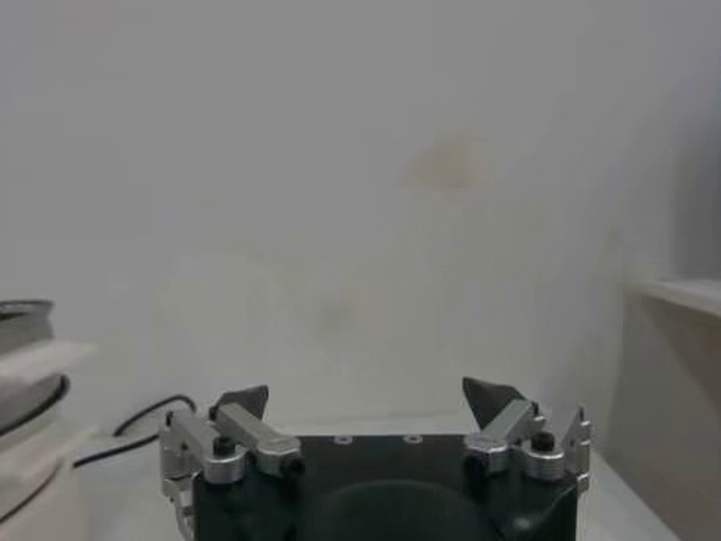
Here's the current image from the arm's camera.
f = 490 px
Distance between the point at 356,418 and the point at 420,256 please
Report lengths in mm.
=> 231 mm
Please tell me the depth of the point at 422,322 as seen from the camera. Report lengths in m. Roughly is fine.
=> 0.64 m
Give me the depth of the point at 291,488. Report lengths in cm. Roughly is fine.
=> 14 cm
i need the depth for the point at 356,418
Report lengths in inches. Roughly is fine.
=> 25 in
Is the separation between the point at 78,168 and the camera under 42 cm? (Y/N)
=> N
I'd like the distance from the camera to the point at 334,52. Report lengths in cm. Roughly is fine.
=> 61 cm
